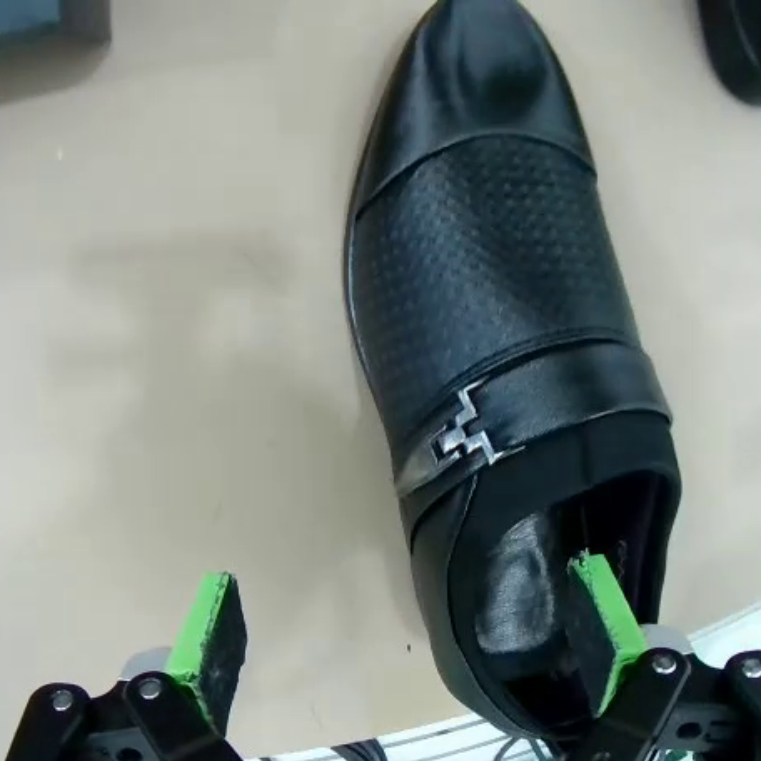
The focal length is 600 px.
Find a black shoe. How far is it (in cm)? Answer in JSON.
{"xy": [519, 399], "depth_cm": 16.0}
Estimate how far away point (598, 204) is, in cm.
19.0
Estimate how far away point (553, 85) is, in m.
0.185
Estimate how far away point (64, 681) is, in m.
0.224
